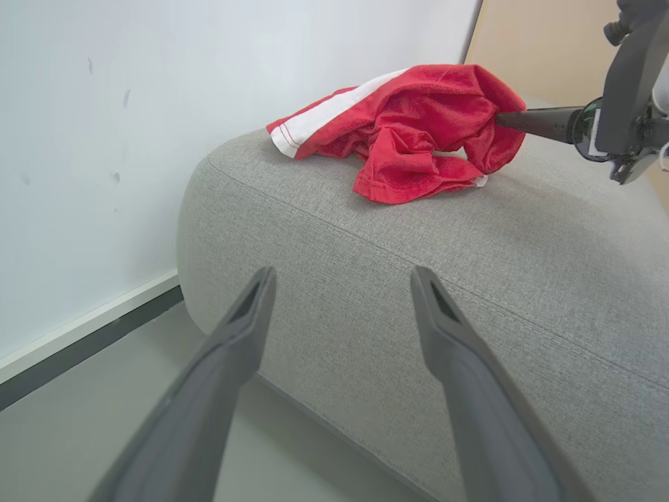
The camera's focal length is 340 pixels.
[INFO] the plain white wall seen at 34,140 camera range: 337 mm
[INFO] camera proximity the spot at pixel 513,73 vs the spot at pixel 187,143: the spot at pixel 187,143
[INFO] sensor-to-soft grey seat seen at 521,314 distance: 242 mm
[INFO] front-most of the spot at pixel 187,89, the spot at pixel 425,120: the spot at pixel 425,120
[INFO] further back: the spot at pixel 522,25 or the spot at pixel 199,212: the spot at pixel 522,25
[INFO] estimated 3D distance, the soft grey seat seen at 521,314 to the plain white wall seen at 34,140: 479 mm
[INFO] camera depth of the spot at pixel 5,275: 359 mm
